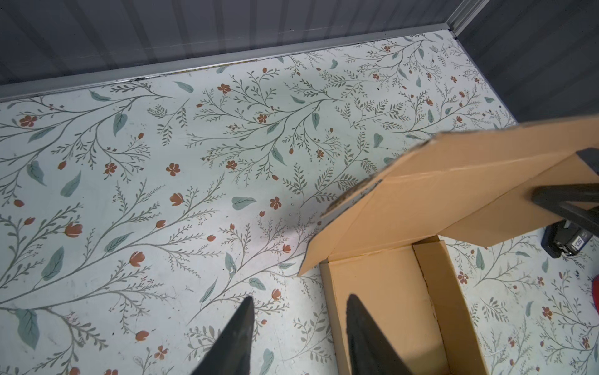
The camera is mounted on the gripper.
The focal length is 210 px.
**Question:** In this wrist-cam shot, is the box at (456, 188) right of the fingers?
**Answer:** yes

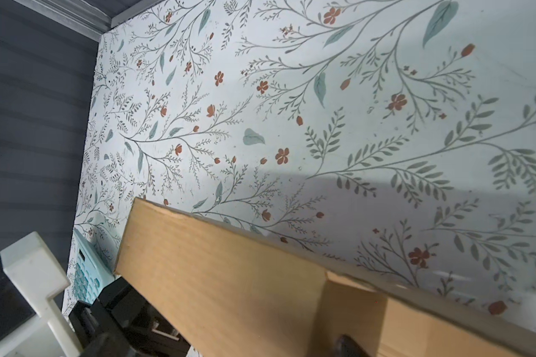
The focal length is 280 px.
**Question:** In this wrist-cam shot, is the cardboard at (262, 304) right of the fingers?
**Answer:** yes

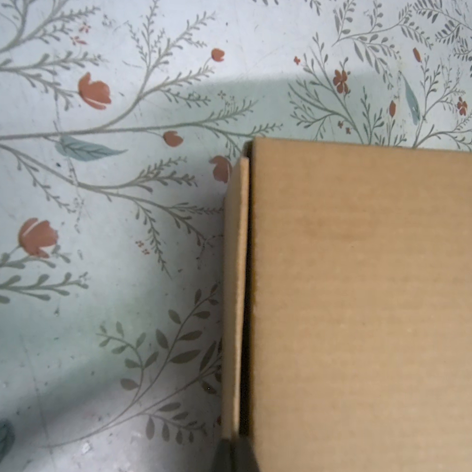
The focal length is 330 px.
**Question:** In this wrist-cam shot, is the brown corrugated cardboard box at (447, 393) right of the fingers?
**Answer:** yes

